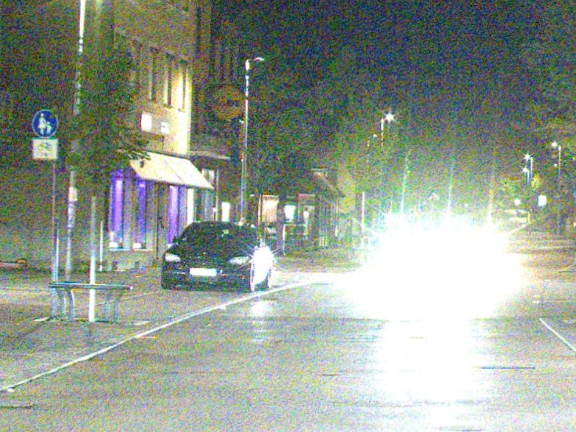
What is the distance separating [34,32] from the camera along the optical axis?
67780 mm

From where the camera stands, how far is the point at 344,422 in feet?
70.3

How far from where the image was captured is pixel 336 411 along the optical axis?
22723 mm

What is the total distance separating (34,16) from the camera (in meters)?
67.7

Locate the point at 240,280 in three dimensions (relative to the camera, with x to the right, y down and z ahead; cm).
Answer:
(-96, 131, 5502)

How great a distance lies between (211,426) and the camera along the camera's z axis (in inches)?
810

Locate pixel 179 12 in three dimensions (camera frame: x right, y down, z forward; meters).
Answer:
(-2.91, -5.45, 72.93)

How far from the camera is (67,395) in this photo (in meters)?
24.8

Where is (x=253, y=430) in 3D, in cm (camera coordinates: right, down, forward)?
(-26, 163, 2056)

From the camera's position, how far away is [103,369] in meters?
29.1

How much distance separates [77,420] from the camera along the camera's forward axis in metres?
21.6

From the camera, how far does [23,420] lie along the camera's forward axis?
2157 centimetres
